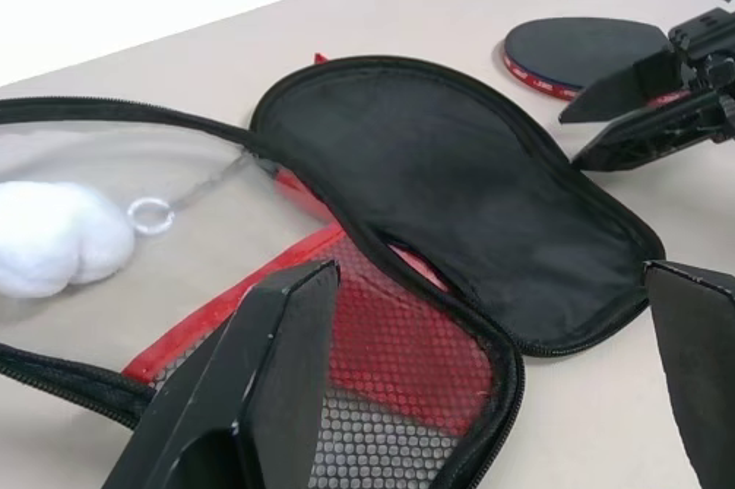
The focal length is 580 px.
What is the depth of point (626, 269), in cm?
28.8
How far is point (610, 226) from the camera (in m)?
0.309
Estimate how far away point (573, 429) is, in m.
0.221
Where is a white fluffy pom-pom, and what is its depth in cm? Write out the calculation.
Location: (47, 235)
Edges: (56, 184), (56, 292)
Span in pixels = 292 - 184 = 108 px
True span ≈ 4.5 cm
Distance from the camera = focal length · true span / span in pixels = 580 · 4.5 / 108 = 24.2 cm
